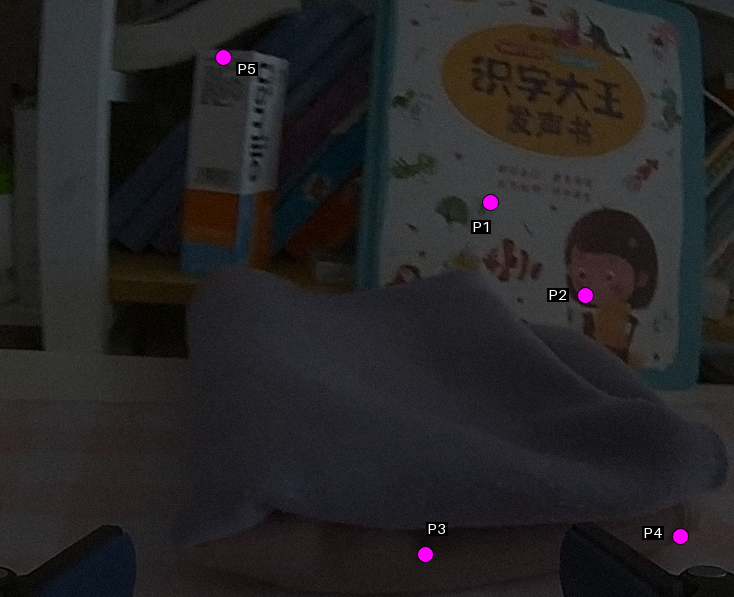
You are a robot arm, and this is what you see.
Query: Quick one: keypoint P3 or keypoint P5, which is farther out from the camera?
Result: Keypoint P5 is more distant.
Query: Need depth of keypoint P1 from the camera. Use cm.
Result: Keypoint P1 sits about 43.8 cm away.
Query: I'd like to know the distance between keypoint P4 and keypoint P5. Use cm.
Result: 35.7 cm or so.
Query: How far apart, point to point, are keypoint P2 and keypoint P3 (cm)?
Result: It's about 27.1 cm.
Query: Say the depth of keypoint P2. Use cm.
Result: 44.5 cm or so.
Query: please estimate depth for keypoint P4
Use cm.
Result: 25.1 cm from the camera.
